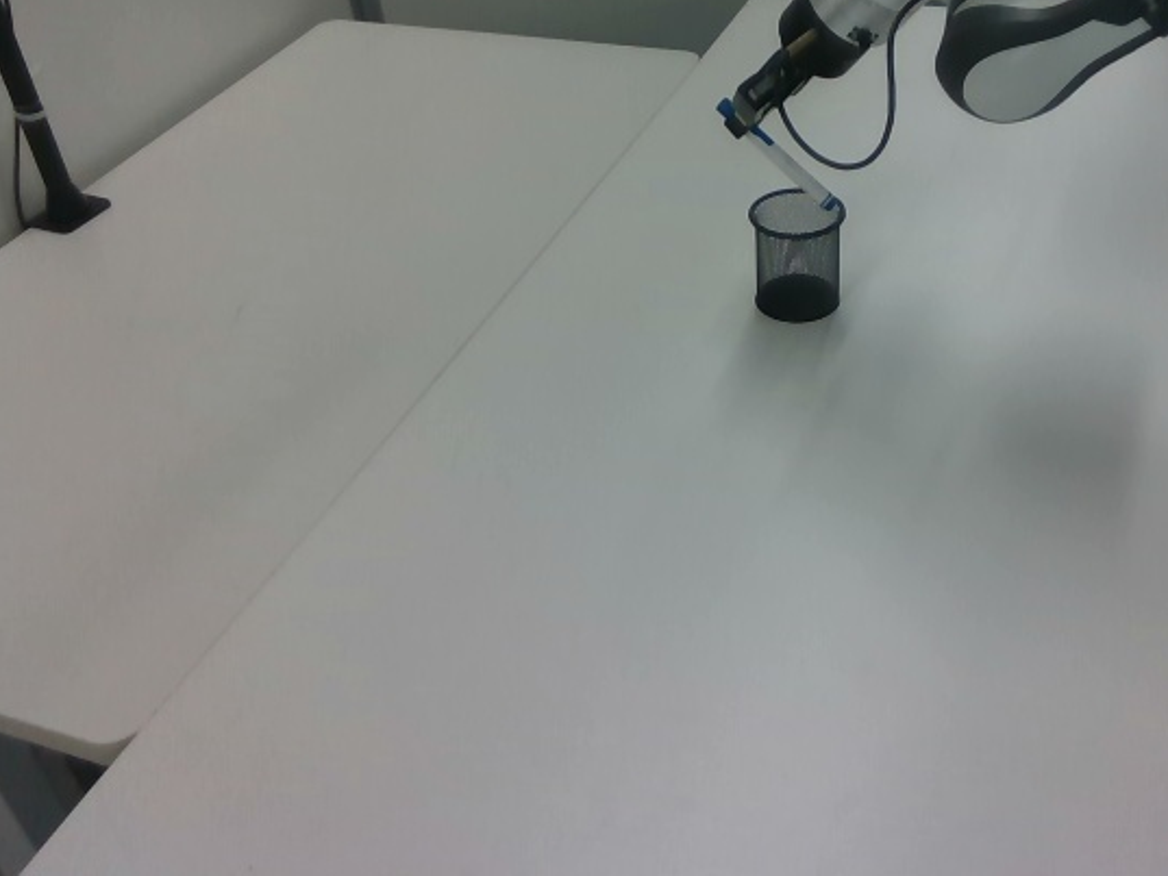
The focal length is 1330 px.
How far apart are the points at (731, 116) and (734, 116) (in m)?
0.01
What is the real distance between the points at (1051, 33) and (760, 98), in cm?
27.1
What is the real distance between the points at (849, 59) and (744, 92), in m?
0.09
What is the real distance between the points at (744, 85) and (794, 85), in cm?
5.0
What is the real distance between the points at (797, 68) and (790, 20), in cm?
4.0
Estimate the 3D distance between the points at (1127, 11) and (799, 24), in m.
0.28
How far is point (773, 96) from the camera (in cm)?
116.5
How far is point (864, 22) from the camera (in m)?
1.04
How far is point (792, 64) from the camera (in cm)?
110.6
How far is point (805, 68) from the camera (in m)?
1.10
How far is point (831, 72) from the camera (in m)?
1.11
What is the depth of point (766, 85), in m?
1.12
